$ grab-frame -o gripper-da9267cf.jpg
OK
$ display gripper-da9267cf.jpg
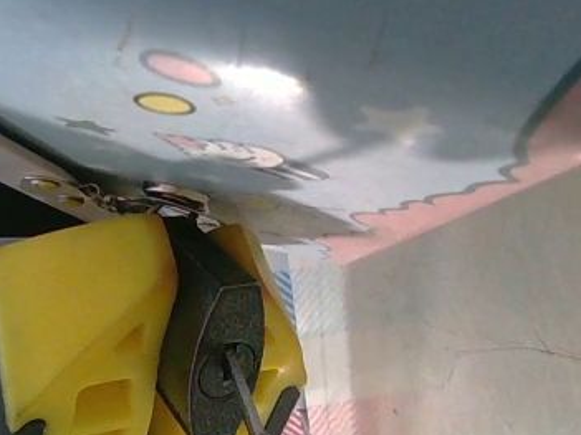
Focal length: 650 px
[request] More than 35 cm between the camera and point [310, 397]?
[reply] Yep
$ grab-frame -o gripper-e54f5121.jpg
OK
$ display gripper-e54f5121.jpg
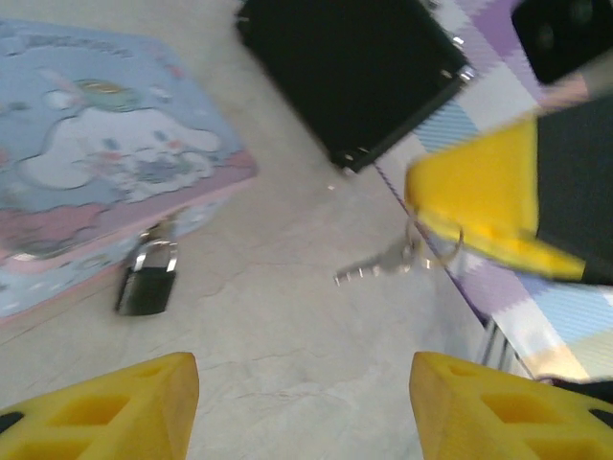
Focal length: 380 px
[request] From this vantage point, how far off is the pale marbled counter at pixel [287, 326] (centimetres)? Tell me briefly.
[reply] It's roughly 31.8 cm from the lens.
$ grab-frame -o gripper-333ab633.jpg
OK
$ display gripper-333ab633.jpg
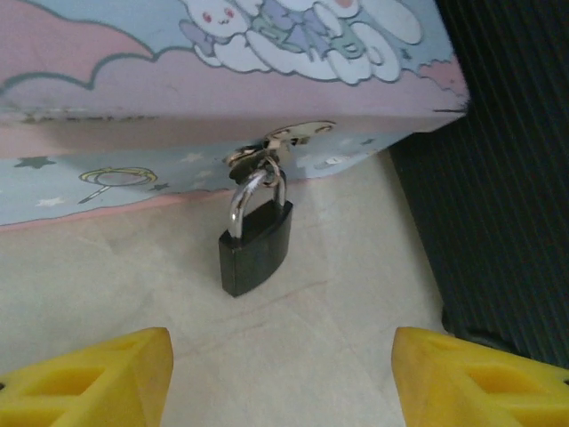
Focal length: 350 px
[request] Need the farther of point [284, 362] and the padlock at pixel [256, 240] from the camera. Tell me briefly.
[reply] My answer is point [284, 362].
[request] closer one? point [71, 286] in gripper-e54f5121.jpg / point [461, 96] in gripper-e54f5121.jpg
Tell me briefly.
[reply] Closer: point [71, 286] in gripper-e54f5121.jpg
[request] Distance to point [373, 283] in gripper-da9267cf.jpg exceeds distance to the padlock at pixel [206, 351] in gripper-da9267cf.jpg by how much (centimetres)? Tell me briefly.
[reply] Roughly 23.0 cm farther from the camera.
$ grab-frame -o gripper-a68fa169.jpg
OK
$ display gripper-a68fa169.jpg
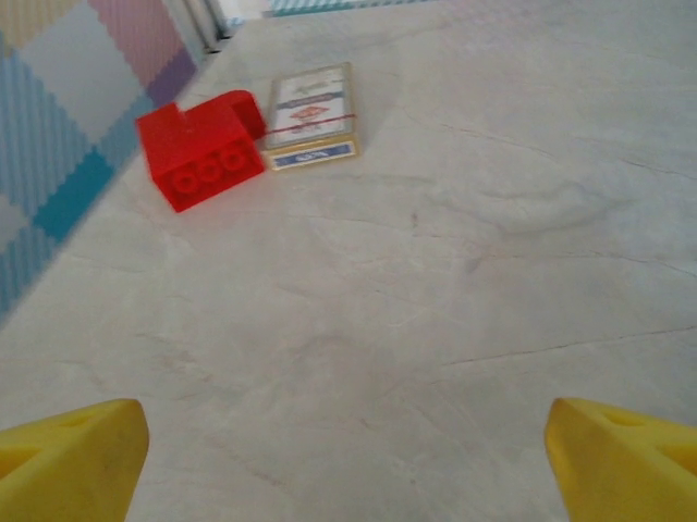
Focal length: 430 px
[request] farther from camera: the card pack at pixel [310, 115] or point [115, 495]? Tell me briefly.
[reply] The card pack at pixel [310, 115] is deeper.
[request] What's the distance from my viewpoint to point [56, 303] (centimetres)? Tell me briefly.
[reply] About 24.8 cm.
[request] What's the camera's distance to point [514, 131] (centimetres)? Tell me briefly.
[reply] Somewhere near 25.3 cm.
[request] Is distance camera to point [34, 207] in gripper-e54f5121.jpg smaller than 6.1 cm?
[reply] Nope
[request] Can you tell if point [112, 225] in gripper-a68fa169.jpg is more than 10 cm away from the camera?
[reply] Yep
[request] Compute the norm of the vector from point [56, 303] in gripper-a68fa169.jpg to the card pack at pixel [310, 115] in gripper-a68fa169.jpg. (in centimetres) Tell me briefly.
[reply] Roughly 19.1 cm.
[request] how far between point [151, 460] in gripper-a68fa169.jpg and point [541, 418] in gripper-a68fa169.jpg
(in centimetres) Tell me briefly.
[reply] ~15.8 cm
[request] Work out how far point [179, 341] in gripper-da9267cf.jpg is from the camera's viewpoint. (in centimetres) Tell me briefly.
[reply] Point [179, 341] in gripper-da9267cf.jpg sits about 10.6 cm away.
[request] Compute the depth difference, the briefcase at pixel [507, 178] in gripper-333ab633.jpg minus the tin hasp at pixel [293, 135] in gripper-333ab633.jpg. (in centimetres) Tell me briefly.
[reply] The briefcase at pixel [507, 178] in gripper-333ab633.jpg is farther by 6.3 cm.
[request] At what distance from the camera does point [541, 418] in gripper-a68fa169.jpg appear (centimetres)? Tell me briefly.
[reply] Around 15.7 cm.
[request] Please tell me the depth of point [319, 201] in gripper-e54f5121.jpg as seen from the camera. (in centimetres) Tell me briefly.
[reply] 47.1 cm or so.
